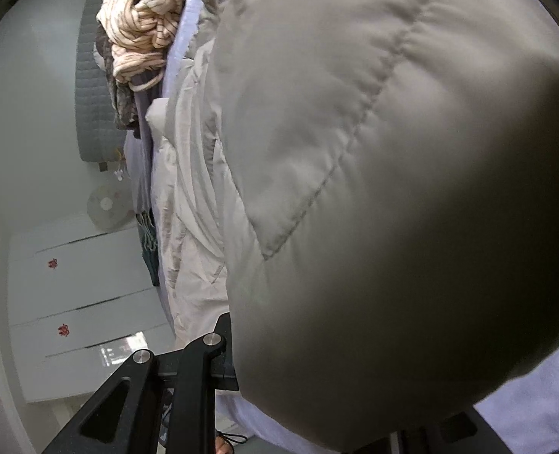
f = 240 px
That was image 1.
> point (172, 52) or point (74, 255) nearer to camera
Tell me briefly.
Point (172, 52) is the nearer one.
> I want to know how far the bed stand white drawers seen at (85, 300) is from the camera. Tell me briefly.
1.45 metres.
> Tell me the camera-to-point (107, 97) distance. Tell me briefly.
About 1.07 metres from the camera.
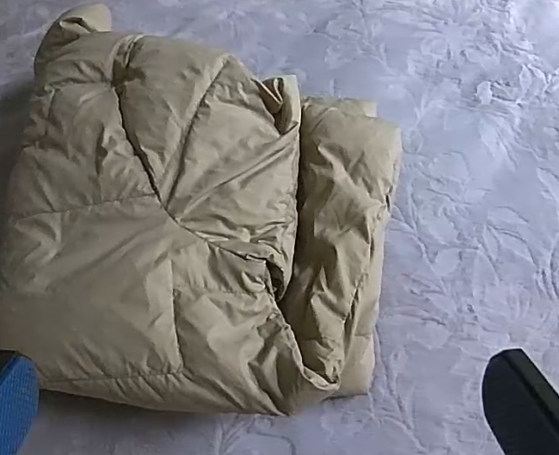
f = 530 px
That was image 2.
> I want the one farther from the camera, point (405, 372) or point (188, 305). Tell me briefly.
Point (405, 372) is more distant.
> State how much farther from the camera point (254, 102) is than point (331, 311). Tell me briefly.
Around 0.06 metres deeper.
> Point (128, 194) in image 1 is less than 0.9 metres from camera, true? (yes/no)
No
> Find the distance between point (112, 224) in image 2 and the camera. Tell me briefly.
Somewhere near 0.35 metres.
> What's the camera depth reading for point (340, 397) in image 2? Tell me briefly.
It's about 0.36 metres away.
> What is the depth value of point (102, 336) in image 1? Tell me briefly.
Approximately 1.39 metres.
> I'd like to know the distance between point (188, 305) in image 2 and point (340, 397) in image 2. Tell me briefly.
They're about 0.13 metres apart.
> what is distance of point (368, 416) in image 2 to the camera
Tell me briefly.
Approximately 0.36 metres.
